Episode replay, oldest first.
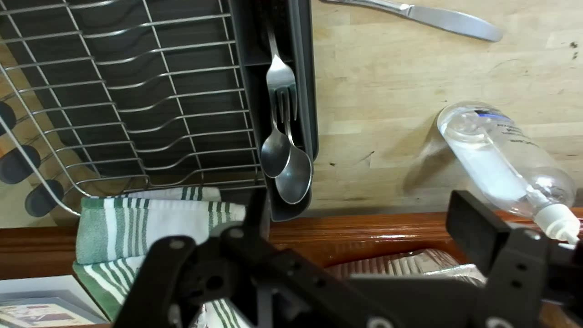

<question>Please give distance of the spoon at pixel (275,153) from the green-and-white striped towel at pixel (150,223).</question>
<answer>Around 0.218 metres, point to point.</answer>
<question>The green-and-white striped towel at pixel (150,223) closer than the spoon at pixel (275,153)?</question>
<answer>No.</answer>
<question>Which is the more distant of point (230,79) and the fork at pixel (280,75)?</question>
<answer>My answer is point (230,79).</answer>
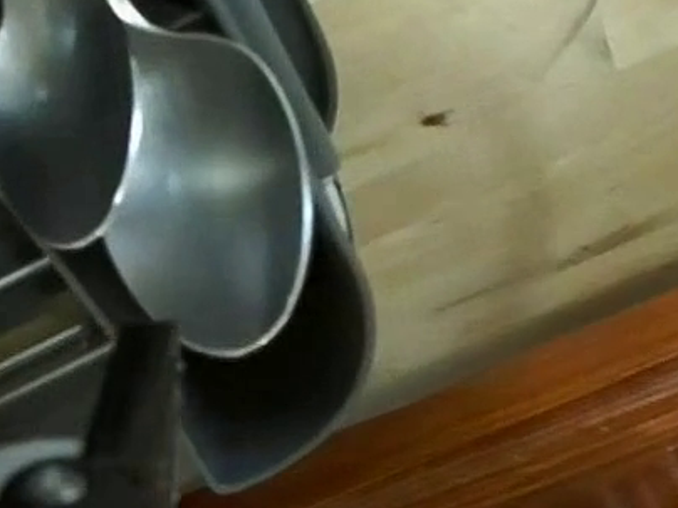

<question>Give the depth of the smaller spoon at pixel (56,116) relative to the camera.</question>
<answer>0.218 metres, roughly.</answer>
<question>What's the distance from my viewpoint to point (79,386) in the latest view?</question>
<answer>Estimated at 0.343 metres.</answer>
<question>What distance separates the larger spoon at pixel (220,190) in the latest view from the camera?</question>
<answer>Somewhere near 0.213 metres.</answer>
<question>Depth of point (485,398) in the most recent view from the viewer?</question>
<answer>Point (485,398) in the most recent view sits about 0.314 metres away.</answer>
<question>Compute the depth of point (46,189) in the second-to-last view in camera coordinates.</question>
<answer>Depth: 0.465 metres.</answer>
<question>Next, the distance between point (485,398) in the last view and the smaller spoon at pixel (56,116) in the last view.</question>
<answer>The distance is about 0.144 metres.</answer>
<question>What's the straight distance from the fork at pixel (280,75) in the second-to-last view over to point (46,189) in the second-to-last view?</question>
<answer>approx 0.383 metres</answer>
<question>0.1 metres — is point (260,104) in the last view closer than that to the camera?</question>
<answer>No.</answer>
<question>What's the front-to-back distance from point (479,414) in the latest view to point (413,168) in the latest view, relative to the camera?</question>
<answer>0.118 metres farther.</answer>
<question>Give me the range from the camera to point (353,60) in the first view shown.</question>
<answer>0.463 metres or so.</answer>
